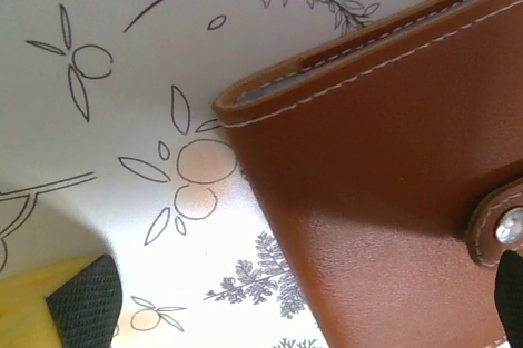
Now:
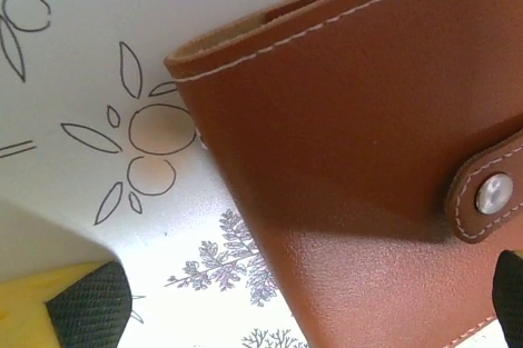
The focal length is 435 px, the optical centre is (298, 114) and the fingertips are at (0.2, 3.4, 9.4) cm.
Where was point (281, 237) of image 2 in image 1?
[310, 259]
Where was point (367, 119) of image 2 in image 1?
[395, 159]
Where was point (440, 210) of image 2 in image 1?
[460, 240]
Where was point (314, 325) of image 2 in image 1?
[338, 337]
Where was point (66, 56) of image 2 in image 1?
[124, 99]
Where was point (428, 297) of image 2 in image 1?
[448, 316]
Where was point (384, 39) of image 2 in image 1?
[413, 88]
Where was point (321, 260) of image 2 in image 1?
[348, 283]
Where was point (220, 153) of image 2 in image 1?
[258, 187]
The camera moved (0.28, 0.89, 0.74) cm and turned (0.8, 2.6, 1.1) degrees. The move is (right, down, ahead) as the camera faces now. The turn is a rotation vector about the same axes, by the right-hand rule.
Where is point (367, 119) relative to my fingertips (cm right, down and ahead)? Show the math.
Match in image 1: (395, 159)
Lens distortion: small
Corrected for the turn = (395, 159) rotated by (-0.8, -2.6, -1.1) degrees = (375, 163)
Parallax in y = 163 − 119 = 44 px
Pixels from centre = 163 − 114 = 49 px
Depth = (focal length × move down − pixels from centre × move ahead) ÷ parallax = (435 × 0.89 − 49 × 0.74) ÷ 44 = (387.15 − 36.26) ÷ 44 = 350.89 ÷ 44 = 8.0 cm
Right of the camera = (x − centre x) × depth ÷ focal length = (367 − 298) × 8.0 ÷ 435 = 1.3 cm
Down from the camera = (y − centre y) × depth ÷ focal length = (119 − 114) × 8.0 ÷ 435 = 0.1 cm
Offset = (right, down, depth) − fingertips = (1.3, 0.1, 8.0) − (0.2, 3.4, 9.4) = (1.1, -3.3, -1.4) cm
Would the fingertips close on that exact spot? no
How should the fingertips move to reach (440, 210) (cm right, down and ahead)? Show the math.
Match in image 1: (460, 240)
Lens distortion: small
Corrected for the turn = (460, 240) rotated by (-0.8, -2.6, -1.1) degrees = (441, 242)
Parallax in y = 242 − 210 = 32 px
Pixels from centre = 242 − 114 = 128 px
Depth = (focal length × move down − pixels from centre × move ahead) ÷ parallax = (435 × 0.89 − 128 × 0.74) ÷ 32 = (387.15 − 94.72) ÷ 32 = 292.43 ÷ 32 = 9.1 cm
Right of the camera = (x − centre x) × depth ÷ focal length = (440 − 298) × 9.1 ÷ 435 = 3.0 cm
Down from the camera = (y − centre y) × depth ÷ focal length = (210 − 114) × 9.1 ÷ 435 = 2.0 cm
Offset = (right, down, depth) − fingertips = (3.0, 2.0, 9.1) − (0.2, 3.4, 9.4) = (2.8, -1.4, -0.3) cm
Would the fingertips close on that exact spot? maybe
